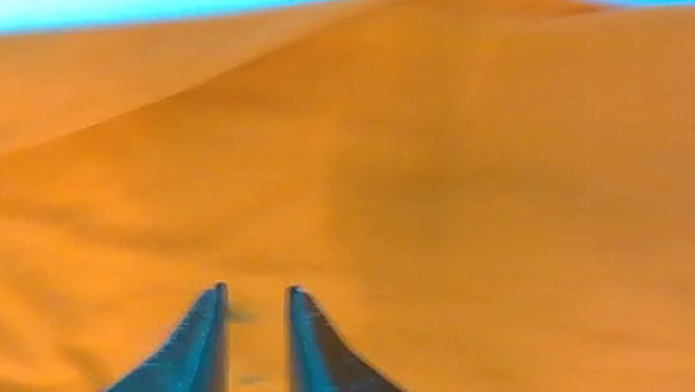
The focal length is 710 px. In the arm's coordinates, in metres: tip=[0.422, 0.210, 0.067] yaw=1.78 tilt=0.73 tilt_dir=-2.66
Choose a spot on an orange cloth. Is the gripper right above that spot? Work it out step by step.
Orange cloth: pixel (562, 206)
Where the gripper would land: (299, 253)
Offset right in the image ≈ 0.068 m
Offset up in the image ≈ 0.015 m
Image right, in the arm's axes = (cos(yaw), sin(yaw)) = (cos(1.78), sin(1.78)) = (-0.208, 0.978)
Image up, in the arm's axes = (-sin(yaw), cos(yaw)) = (-0.978, -0.208)
Move = offset right × image right + offset up × image up = 0.068 × (-0.208, 0.978) + 0.015 × (-0.978, -0.208) = (-0.029, 0.063) m
New position = tip + move = (0.422, 0.210) + (-0.029, 0.063) = (0.393, 0.273) m
Length of the move = √((-0.029)² + 0.063²) = 0.069 m
Lined up (within 0.02 m)? 0.069 ≥ 0.02, so no
